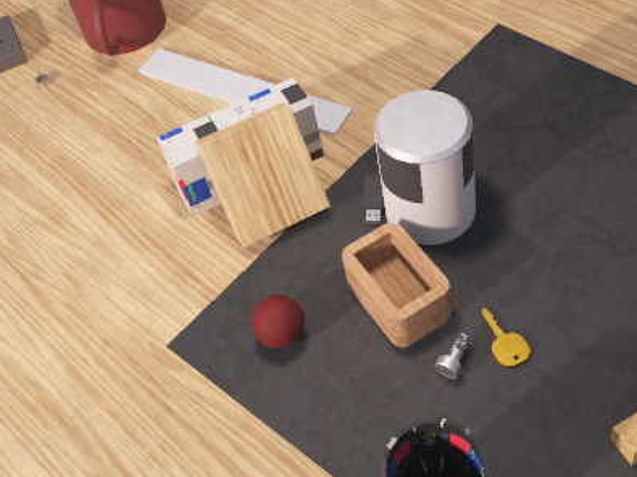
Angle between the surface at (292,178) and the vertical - 33 degrees
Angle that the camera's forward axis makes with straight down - 37 degrees
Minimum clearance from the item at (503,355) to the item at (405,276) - 0.023 m
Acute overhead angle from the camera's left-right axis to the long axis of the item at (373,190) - 86 degrees
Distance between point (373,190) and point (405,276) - 0.090 m
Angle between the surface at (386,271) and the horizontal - 1 degree
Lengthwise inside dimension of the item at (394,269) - 0.062 m
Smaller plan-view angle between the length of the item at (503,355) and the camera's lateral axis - 67 degrees
